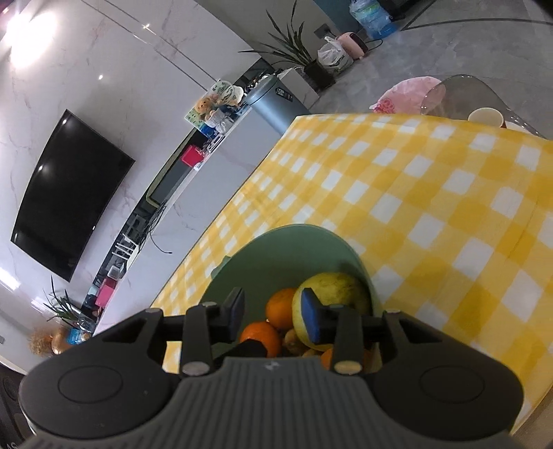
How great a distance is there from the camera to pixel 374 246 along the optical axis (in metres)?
0.24

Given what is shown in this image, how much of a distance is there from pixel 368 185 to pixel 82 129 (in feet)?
6.20

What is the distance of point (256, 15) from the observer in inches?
58.52

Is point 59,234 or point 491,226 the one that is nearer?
point 491,226

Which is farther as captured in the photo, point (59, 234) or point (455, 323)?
point (59, 234)

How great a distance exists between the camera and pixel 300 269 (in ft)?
0.78

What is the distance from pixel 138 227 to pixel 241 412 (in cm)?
205.1

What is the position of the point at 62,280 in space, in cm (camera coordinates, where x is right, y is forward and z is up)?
(-187.9, 172.3, -43.8)

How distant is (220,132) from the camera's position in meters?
1.71

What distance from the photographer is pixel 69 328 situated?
1.84m

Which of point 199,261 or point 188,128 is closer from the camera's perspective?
point 199,261

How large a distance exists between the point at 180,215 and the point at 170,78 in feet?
3.29

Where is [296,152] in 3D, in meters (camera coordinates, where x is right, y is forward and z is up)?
(0.044, 0.469, 0.148)

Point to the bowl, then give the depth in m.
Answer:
(277,248), 0.238 m

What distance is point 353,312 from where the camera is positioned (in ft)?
0.30

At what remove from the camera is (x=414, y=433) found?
0.03 m

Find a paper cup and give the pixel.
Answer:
(486, 117)

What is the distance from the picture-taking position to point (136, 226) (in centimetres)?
180.7

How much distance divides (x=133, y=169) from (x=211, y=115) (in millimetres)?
689

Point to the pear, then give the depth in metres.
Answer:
[339,287], 0.173 metres
